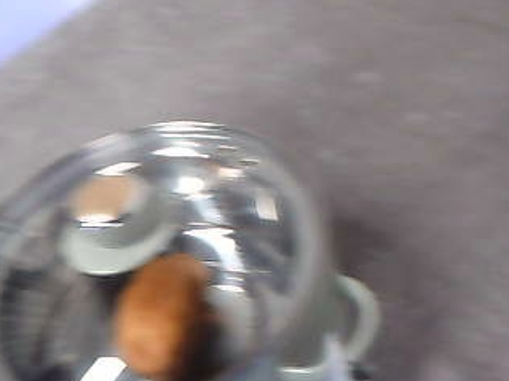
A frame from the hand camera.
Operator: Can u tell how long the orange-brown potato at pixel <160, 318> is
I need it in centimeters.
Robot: That's around 8.6 centimeters.
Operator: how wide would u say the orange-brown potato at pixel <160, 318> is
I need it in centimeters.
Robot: 5.8 centimeters or so.
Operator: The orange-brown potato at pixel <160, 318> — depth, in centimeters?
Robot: About 45.9 centimeters from the camera.
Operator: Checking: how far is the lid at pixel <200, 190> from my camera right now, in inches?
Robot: Its depth is about 20.5 inches.
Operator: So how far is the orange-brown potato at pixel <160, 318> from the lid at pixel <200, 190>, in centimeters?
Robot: They're about 10.9 centimeters apart.
